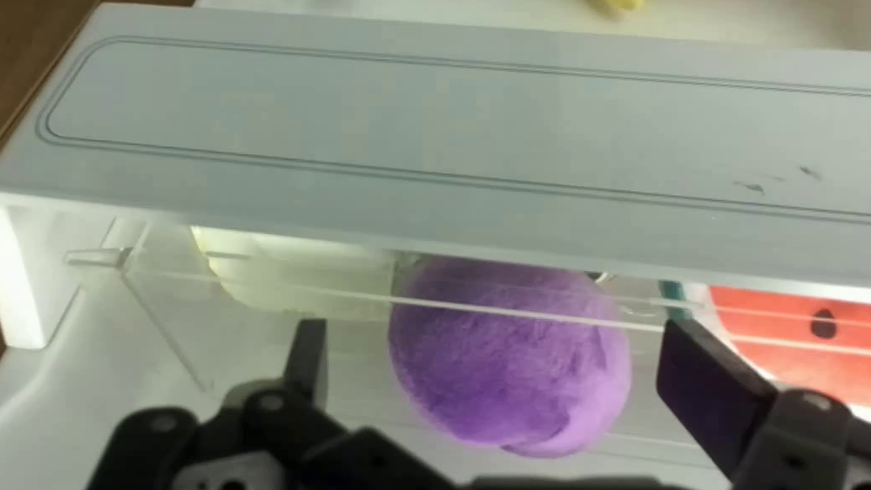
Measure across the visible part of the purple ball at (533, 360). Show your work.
Physical span ≈ 7.4 cm
Opposite edges: (389, 346), (630, 371)
Apparent span = √((630 − 389)² + (371 − 346)²) = 242 px
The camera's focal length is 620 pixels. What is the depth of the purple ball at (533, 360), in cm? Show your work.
Depth = focal length × physical span ÷ apparent span = 620 × 7.4 ÷ 242 = 19.0 cm
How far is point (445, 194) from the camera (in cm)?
16.0
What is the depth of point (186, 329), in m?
0.241
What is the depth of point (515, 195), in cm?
15.9
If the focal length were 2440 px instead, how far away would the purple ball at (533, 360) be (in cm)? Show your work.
Depth = focal length × physical span ÷ apparent span = 2440 × 7.4 ÷ 242 = 74.6 cm
